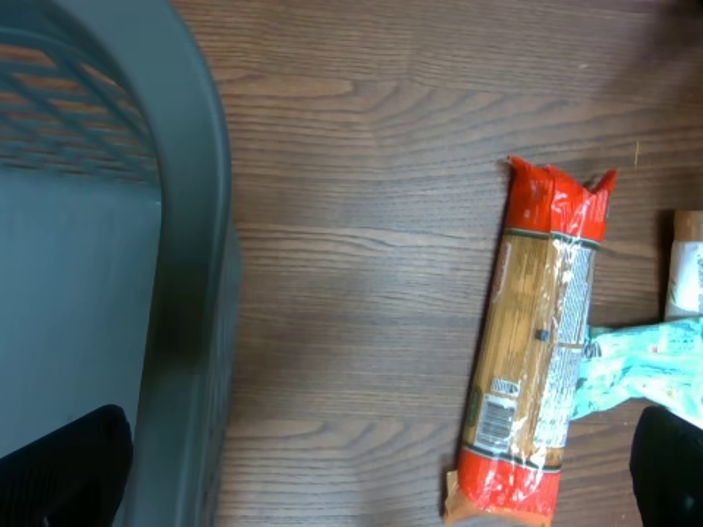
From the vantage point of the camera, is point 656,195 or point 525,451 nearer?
point 525,451

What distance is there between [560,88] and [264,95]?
0.252 m

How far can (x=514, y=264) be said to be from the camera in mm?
372

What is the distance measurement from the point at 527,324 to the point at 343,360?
15.2 centimetres

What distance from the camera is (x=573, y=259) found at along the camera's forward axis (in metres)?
0.358

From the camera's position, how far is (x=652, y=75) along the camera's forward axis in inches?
15.95

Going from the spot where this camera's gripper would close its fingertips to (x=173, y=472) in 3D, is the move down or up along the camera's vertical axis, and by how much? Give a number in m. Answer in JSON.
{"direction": "down", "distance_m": 0.025}

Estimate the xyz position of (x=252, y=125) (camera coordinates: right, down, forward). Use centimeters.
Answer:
(-8.0, -11.3, 39.3)

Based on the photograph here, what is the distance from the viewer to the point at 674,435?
0.248ft

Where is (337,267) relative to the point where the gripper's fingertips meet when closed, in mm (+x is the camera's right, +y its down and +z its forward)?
(-15, -31, 302)

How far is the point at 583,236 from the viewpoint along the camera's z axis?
1.172 ft

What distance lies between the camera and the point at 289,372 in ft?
1.304

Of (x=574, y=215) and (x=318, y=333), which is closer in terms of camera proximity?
(x=574, y=215)

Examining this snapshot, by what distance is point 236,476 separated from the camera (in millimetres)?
397

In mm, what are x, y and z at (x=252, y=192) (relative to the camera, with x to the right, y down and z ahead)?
(-80, -58, 394)

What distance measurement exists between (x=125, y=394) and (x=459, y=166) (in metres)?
0.325

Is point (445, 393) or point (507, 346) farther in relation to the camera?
point (445, 393)

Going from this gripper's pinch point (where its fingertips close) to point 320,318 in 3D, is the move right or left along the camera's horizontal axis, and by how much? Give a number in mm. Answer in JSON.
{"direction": "left", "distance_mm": 29}

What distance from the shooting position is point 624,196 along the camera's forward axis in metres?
0.405

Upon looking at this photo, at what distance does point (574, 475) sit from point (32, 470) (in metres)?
0.442

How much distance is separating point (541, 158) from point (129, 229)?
0.342 metres

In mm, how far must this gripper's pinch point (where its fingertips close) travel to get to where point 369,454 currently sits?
332

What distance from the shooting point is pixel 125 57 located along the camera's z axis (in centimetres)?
13.0

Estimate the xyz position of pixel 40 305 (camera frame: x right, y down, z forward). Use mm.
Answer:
(-237, 32, 371)

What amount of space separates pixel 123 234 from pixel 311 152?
6.30 inches
